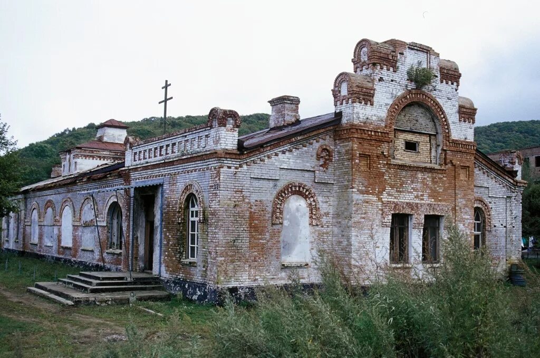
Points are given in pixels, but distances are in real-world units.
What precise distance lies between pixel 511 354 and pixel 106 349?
183 inches

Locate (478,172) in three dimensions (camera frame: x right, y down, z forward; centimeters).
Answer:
(729, -24, 1931)

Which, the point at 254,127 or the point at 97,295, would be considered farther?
the point at 254,127

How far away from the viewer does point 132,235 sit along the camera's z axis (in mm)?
17969

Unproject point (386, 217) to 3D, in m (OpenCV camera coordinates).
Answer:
(3.29, 1.08, 15.52)

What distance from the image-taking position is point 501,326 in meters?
5.62

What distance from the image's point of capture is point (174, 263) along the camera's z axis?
1580cm

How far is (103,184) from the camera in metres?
21.2

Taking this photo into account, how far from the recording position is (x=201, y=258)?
14.5 m

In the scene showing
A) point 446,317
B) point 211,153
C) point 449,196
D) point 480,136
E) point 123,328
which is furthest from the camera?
point 480,136

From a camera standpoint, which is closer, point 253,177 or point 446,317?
point 446,317

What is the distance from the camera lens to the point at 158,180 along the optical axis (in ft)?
54.9

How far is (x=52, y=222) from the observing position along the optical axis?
2625cm

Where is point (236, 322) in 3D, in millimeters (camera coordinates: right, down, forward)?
(-375, 1605, 6168)

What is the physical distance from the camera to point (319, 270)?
7.66 meters

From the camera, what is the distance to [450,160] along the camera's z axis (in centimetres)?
1698

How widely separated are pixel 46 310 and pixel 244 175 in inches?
237

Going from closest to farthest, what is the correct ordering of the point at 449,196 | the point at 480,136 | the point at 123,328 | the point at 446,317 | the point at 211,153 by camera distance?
the point at 446,317 → the point at 123,328 → the point at 211,153 → the point at 449,196 → the point at 480,136

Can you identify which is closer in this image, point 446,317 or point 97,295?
point 446,317

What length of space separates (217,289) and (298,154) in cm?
422

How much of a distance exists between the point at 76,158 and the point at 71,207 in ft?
19.1

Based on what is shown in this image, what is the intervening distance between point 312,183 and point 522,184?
9636 mm

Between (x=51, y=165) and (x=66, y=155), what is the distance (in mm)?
24836
